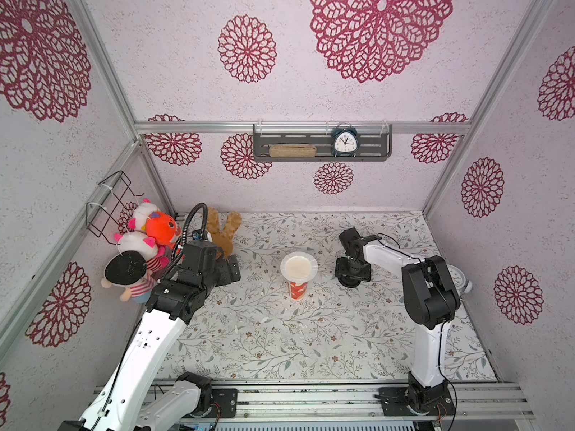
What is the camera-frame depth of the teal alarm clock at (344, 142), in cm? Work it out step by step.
Edge pixels: (344, 128), (344, 155)
Actual size: about 9.2 cm
Apparent size = 155 - 128 = 27 px
Focal length: about 270 px
Depth = focal length * actual size / apparent size = 270 * 9.2 / 27 = 92.0 cm
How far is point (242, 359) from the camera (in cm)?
83.3
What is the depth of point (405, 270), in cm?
56.4
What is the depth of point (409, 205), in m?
1.258
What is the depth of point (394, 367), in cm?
82.1
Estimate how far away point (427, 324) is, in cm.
56.1
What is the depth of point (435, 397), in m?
0.659
